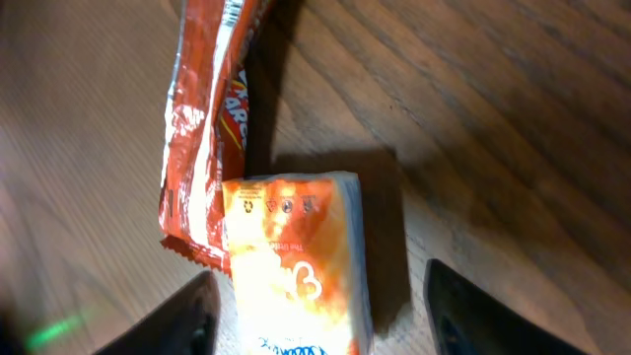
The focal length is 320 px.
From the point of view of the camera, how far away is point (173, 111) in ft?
0.446

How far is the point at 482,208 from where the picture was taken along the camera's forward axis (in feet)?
0.361

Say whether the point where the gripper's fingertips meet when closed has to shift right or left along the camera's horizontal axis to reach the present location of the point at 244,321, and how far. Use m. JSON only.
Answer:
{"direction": "left", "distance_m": 0.027}

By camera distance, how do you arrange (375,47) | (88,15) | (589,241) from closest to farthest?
(589,241), (375,47), (88,15)

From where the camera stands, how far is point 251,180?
12.2 cm

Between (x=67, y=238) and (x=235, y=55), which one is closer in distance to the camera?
(x=235, y=55)

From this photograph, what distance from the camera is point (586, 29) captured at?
0.301 feet

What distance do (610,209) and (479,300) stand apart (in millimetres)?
61

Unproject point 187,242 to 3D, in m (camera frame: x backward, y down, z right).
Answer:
(-0.155, 0.032, -0.060)

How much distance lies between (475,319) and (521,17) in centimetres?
9.1

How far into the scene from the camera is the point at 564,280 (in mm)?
102

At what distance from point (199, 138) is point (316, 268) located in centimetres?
7.0

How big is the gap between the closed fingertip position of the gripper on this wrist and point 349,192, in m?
0.036

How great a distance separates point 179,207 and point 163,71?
0.258 ft

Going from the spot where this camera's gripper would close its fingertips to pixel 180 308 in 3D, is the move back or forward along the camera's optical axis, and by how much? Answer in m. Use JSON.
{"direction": "back", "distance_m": 0.024}

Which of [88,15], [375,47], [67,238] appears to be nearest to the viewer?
[375,47]

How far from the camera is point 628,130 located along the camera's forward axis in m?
0.090

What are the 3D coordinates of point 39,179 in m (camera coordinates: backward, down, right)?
(-0.251, 0.003, -0.216)

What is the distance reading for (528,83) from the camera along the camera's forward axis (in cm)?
10.0

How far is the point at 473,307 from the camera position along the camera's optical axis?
0.067m

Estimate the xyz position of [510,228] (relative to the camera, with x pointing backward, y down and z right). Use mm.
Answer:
(-107, 18, 67)

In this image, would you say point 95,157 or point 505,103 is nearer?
point 505,103

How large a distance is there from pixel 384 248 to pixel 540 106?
0.238 feet

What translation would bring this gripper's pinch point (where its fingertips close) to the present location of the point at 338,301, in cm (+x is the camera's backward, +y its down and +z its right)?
(-1.1, 0.7, 0.9)

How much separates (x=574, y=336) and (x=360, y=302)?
0.069 m

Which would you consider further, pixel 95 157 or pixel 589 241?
pixel 95 157

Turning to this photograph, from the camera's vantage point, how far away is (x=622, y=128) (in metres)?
0.091
